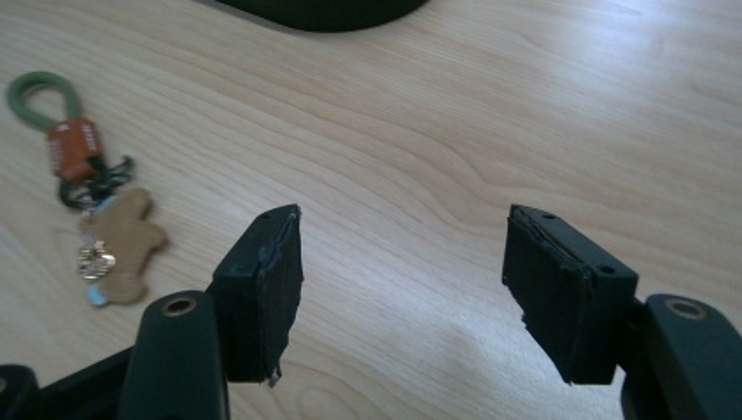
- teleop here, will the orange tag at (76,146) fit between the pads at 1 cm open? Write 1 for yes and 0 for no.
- 0
